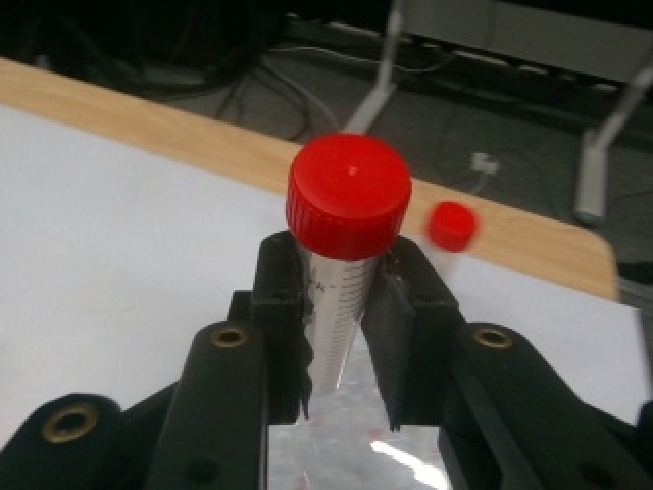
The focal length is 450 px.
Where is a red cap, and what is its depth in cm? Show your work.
Location: (451, 225)
Opposite edges: (431, 216), (473, 237)
Apparent size = √((473 - 431)² + (237 - 216)²) = 47 px
Real size ≈ 1.8 cm
Distance = focal length · real size / apparent size = 450 · 1.8 / 47 = 17.2 cm
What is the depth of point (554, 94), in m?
1.76
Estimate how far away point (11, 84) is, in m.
0.51
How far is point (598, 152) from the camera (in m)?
1.44
